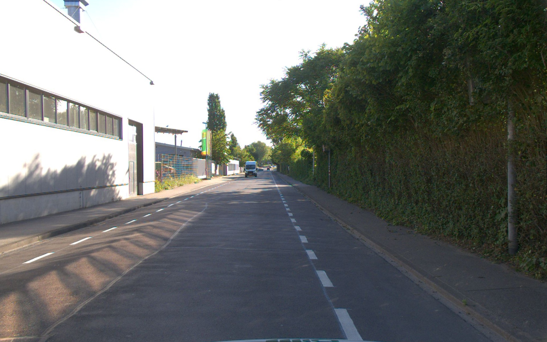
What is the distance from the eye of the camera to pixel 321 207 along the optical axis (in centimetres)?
1767

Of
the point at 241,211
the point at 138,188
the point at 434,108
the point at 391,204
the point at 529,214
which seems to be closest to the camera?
the point at 529,214

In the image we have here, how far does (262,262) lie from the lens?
7.08m

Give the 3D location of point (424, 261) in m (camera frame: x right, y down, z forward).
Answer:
(2.36, 1.44, 7.43)

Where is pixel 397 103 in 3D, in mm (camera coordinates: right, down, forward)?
(2836, -1463, 10919)

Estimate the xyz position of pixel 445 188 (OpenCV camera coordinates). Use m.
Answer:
(3.62, 0.42, 9.95)

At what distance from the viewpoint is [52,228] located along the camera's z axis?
12.6 m

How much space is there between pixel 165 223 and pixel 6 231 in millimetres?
4073

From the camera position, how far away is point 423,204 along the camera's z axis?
11653mm

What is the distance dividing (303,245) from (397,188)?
241 inches

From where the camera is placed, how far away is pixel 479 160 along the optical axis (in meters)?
8.49

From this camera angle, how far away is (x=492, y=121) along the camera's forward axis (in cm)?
778

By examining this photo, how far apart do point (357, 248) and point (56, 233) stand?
8.36m

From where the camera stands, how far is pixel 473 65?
713 cm

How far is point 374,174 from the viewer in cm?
1672

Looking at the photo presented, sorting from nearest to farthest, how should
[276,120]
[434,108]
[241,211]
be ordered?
1. [434,108]
2. [241,211]
3. [276,120]

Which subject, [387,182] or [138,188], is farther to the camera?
[138,188]

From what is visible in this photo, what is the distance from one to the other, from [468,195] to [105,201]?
1712 cm

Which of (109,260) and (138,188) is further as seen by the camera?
(138,188)

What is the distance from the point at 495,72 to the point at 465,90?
121cm

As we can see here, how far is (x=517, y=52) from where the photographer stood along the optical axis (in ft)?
19.6

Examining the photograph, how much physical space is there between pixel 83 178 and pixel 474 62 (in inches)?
648

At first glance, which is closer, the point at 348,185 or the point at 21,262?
the point at 21,262
